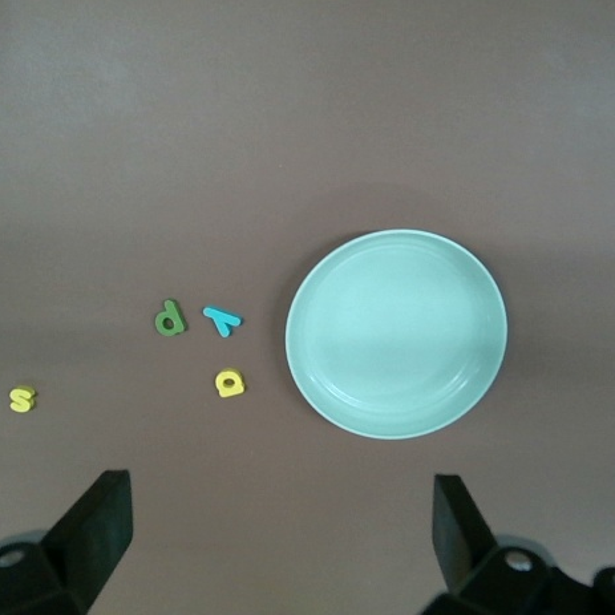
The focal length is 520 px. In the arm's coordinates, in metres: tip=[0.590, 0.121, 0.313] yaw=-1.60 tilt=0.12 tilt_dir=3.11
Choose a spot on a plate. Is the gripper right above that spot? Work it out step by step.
Plate: at (395, 330)
Going straight down, the gripper lands at: (304, 288)
Gap right in the image ≈ 0.082 m
Gap up in the image ≈ -0.047 m
Image right, in the arm's axes = (cos(yaw), sin(yaw)) = (cos(-1.60), sin(-1.60)) = (-0.029, -1.000)
Image up, in the arm's axes = (-sin(yaw), cos(yaw)) = (1.000, -0.029)
Move = gap right × image right + gap up × image up = 0.082 × (-0.029, -1.000) + (-0.047) × (1.000, -0.029) = (-0.049, -0.081) m
New position = tip + move = (0.590, 0.121) + (-0.049, -0.081) = (0.541, 0.040) m
Length of the move = √((-0.049)² + (-0.081)²) = 0.095 m
Lined up (within 0.02 m)? 0.095 ≥ 0.02, so no
